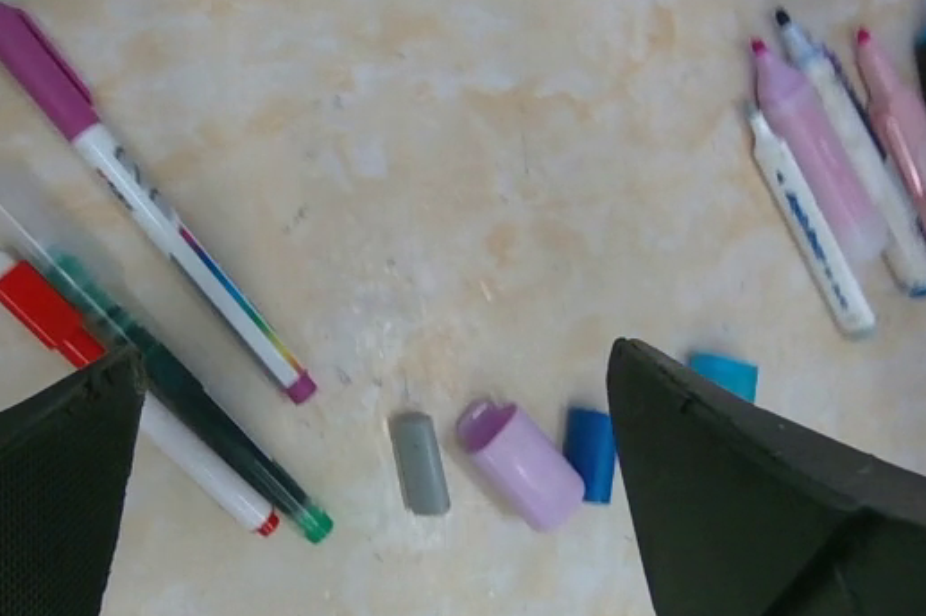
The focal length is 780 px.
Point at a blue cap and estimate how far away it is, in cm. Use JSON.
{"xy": [588, 428], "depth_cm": 26.6}
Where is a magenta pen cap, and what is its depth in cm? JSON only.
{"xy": [518, 461], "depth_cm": 24.7}
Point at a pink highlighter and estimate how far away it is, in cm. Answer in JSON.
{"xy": [898, 115], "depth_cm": 32.9}
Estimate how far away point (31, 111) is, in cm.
21.8
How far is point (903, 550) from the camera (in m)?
0.065
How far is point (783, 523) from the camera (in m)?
0.084
